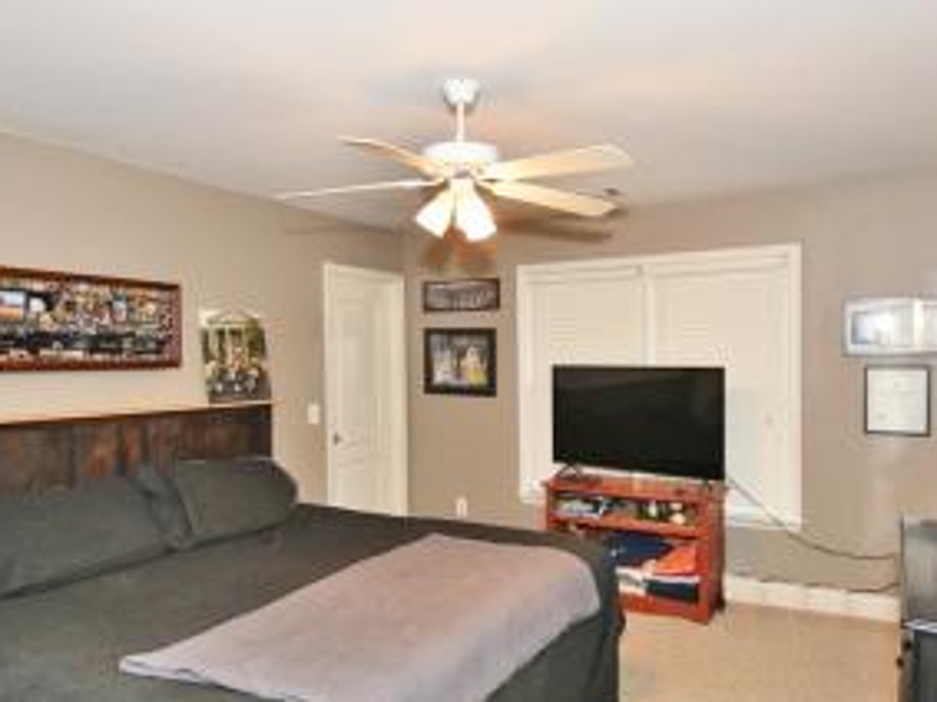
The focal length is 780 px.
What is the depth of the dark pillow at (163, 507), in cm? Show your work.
Edges: (149, 463), (177, 549)
Physical size ≈ 38.8 cm
Size in the image = √((177 − 149)² + (549 − 463)²) = 90 px
Depth = focal length × physical size / size in the image = 780 × 38.8 / 90 = 336.3 cm
